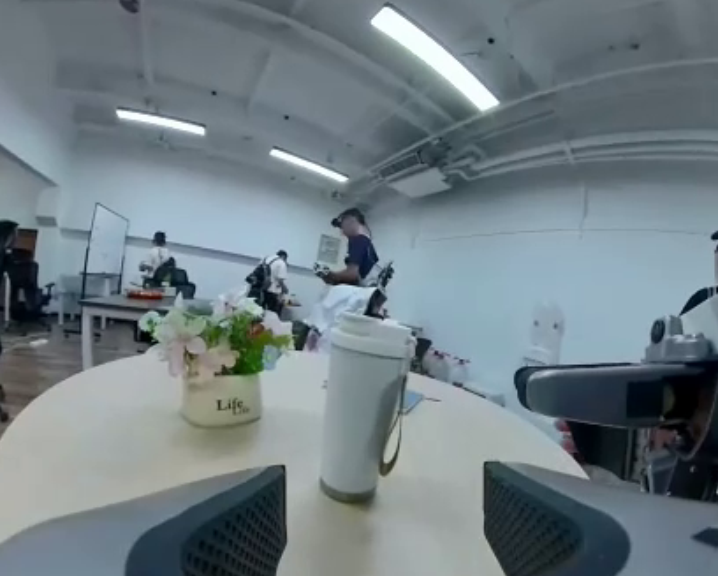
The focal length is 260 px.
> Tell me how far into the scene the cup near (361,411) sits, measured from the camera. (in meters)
The camera is separated from the cup near (361,411) by 0.23 m.
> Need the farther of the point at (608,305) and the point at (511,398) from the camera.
Of the point at (608,305) and the point at (511,398), the more distant from the viewpoint is the point at (511,398).
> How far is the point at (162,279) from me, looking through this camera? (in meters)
From the viewpoint of this photo, the point at (162,279) is 2.23 m away.
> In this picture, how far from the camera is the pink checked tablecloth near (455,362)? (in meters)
I can't find the pink checked tablecloth in this picture.
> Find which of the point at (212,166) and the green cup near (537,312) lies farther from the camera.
I can't see the green cup here.
